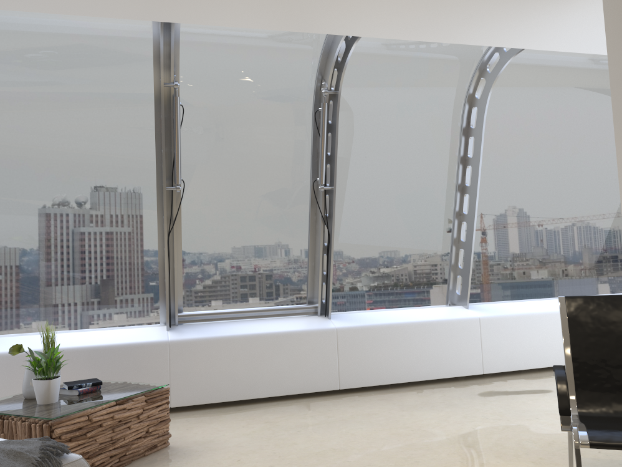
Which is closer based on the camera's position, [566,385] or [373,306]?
[566,385]

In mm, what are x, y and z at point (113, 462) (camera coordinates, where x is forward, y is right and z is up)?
(3376, -1209, -1401)

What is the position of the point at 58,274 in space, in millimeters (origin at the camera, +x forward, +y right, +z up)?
(4975, -2267, -370)

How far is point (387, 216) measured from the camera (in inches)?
226

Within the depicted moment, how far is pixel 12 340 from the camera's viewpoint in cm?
471

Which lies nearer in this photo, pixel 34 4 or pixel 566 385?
pixel 566 385

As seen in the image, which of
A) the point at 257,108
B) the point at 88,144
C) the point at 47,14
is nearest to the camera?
the point at 47,14

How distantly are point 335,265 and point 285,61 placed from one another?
6.76 ft

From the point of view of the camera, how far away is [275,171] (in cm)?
532

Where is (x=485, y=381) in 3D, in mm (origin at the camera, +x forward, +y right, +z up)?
(5519, 1742, -1477)

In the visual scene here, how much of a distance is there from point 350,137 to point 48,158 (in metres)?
2.76

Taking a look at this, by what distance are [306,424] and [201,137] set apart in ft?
8.76

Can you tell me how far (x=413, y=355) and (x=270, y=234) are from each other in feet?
6.03

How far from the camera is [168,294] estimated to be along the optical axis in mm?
5236

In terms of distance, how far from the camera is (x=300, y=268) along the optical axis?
559 cm

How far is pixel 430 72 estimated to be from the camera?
5383 millimetres

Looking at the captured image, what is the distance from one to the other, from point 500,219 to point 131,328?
4014 mm

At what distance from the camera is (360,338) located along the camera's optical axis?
5291mm

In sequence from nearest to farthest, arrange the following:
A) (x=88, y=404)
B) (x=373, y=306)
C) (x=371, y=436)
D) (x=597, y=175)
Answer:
(x=88, y=404)
(x=371, y=436)
(x=373, y=306)
(x=597, y=175)

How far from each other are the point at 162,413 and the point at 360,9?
120 inches

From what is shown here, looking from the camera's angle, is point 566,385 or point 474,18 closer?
point 566,385

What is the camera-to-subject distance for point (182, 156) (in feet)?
16.6

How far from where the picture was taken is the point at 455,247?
19.7 ft
